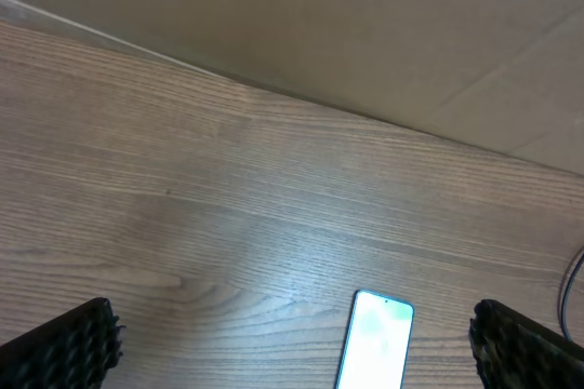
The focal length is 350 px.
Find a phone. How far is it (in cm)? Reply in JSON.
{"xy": [379, 331], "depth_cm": 41.1}
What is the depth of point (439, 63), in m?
0.347
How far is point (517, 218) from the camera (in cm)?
48.8
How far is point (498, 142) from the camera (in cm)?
47.4
